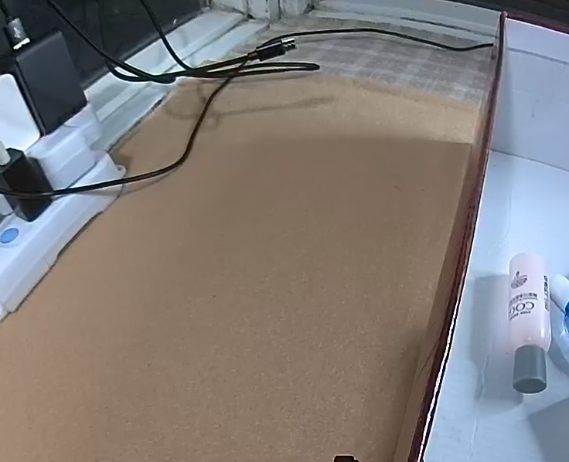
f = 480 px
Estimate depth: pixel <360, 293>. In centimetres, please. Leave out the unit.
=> 23.4
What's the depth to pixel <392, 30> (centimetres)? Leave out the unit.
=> 47.8
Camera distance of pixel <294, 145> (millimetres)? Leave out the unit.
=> 332
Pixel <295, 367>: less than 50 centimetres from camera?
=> yep
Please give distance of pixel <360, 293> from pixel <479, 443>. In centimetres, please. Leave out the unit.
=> 9.5
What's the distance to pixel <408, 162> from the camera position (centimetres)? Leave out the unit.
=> 30.5
